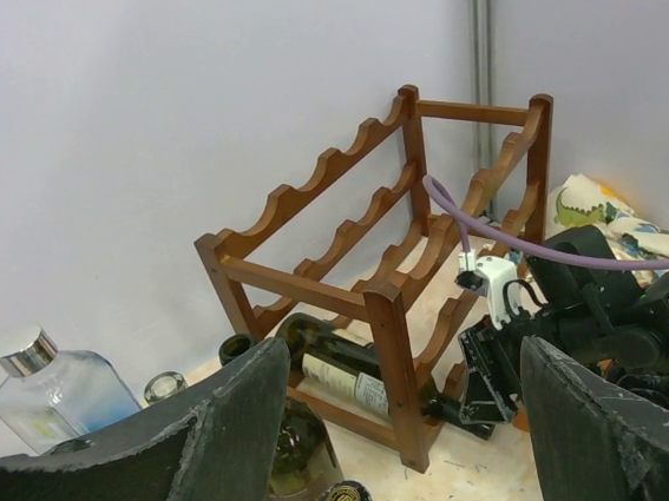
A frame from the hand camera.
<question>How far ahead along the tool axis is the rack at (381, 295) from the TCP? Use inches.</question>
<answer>Around 6.9 in.</answer>
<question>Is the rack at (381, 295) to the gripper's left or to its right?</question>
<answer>Left.</answer>
